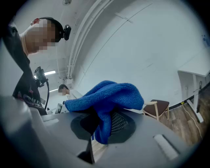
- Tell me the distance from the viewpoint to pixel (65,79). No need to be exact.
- Estimated at 10 feet.
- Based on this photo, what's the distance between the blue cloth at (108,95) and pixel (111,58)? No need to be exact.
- Close to 4 feet.
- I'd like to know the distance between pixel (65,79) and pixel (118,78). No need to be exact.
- Estimated: 13 feet.
